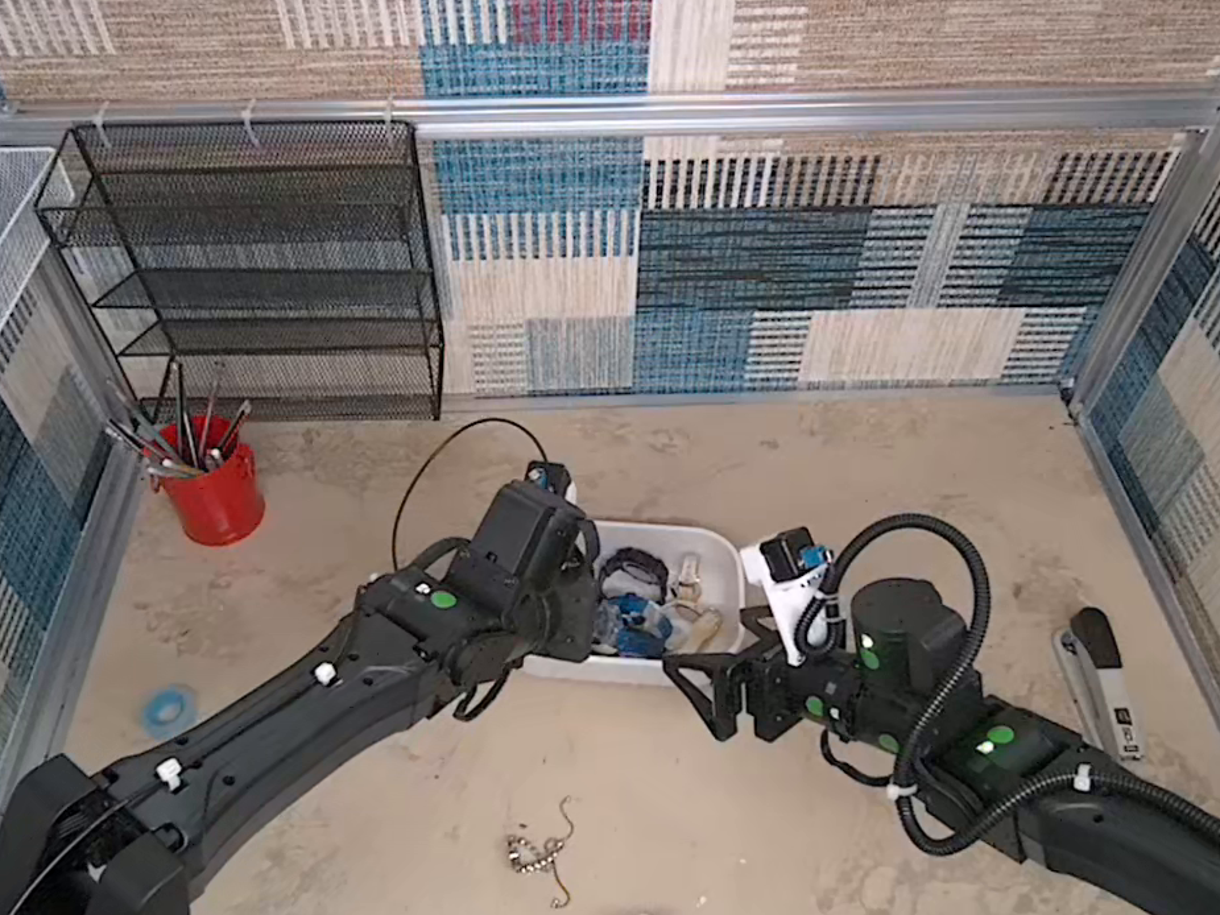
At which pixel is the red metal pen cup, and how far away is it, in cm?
(220, 502), 106.6 cm
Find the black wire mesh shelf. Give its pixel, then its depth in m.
(257, 263), 1.109 m
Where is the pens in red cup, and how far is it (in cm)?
(190, 455), 106.6 cm
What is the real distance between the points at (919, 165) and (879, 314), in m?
0.20
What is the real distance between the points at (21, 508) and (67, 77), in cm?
43.4
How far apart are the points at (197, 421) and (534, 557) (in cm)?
56.3
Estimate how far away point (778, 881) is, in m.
0.87
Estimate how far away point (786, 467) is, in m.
1.18
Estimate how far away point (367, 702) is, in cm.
54.6
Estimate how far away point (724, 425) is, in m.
1.22
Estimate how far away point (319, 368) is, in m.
1.21
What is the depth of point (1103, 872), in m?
0.55
